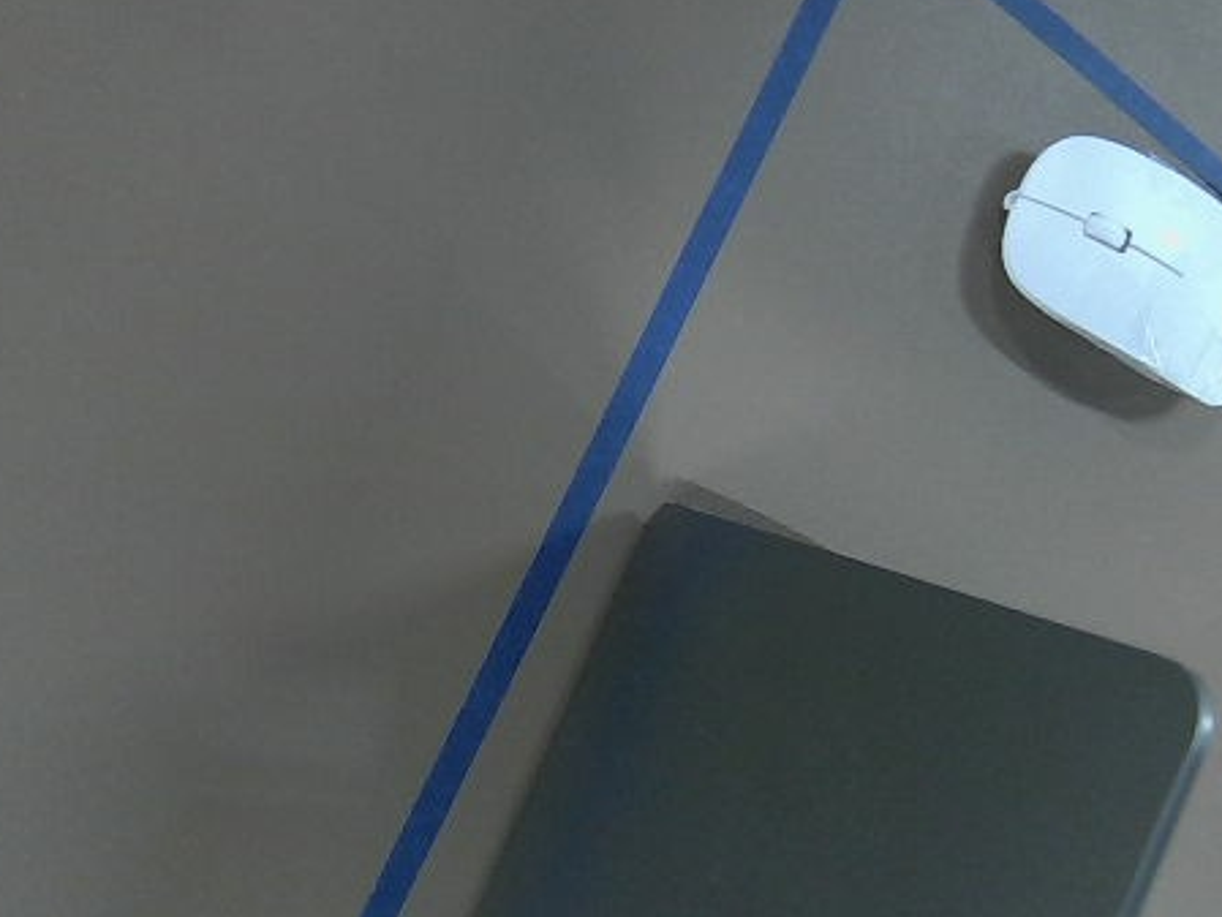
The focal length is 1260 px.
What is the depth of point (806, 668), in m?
0.250
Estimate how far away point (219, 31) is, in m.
0.289
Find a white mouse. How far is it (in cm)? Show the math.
Location: (1119, 246)
Endpoints: (1095, 340), (1191, 182)
Size in pixels = sqrt((1191 - 1095)**2 + (340 - 182)**2) = 185 px
Actual size ~ 5.9 cm
Depth = focal length * actual size / size in pixels = 1260 * 5.9 / 185 = 40.2 cm
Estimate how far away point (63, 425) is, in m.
0.288
